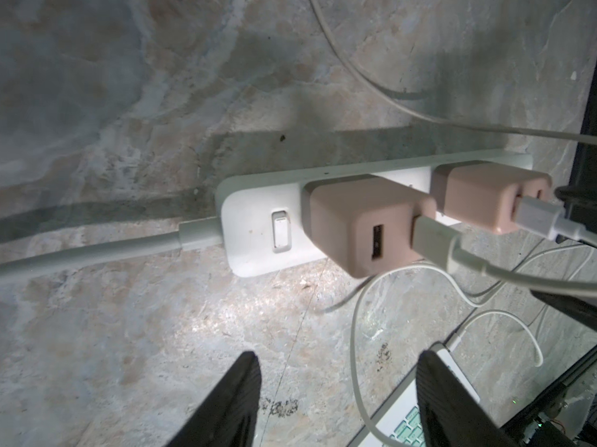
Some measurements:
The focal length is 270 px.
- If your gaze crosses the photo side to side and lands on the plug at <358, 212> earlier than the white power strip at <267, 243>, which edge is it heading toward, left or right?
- left
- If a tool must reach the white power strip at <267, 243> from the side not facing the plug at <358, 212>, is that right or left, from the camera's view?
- left
